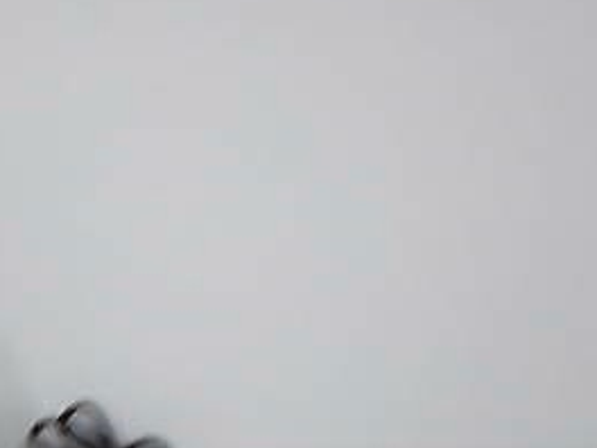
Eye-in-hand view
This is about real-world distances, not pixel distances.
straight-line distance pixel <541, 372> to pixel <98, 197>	15.0 in
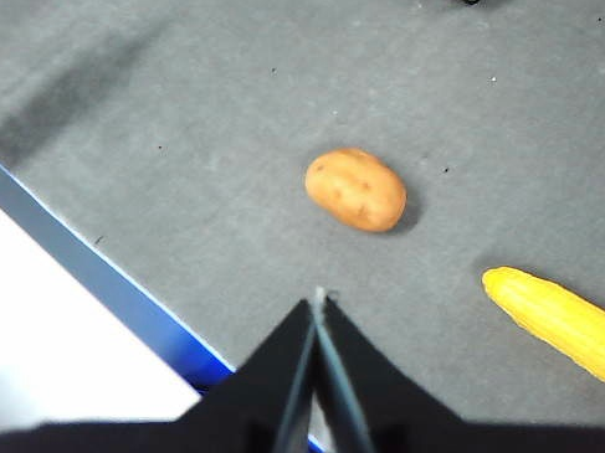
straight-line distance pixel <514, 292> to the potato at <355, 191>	5.7 in
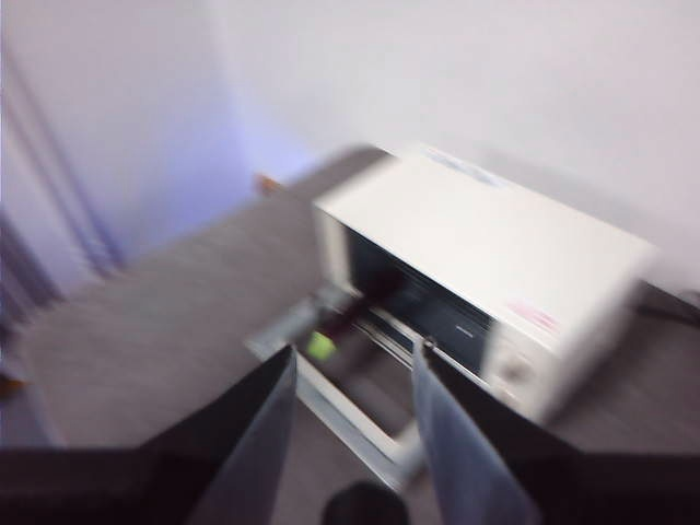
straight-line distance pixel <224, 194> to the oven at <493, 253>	48.5 in
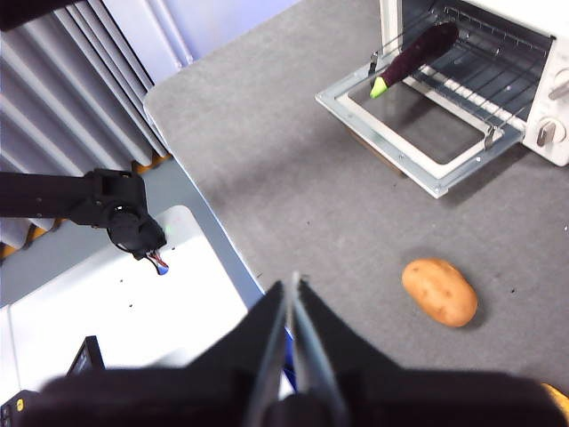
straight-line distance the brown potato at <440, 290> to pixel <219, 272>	12.2 in
